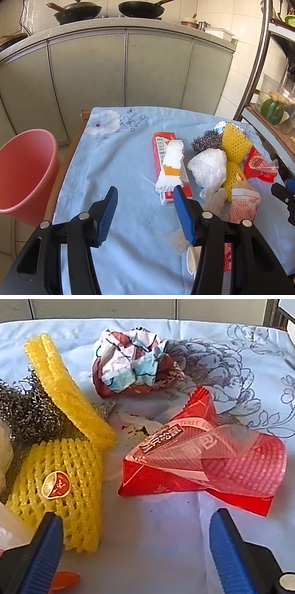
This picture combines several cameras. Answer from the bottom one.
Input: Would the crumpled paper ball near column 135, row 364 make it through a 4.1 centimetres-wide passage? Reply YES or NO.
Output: NO
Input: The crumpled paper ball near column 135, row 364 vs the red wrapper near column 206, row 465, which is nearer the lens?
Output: the red wrapper
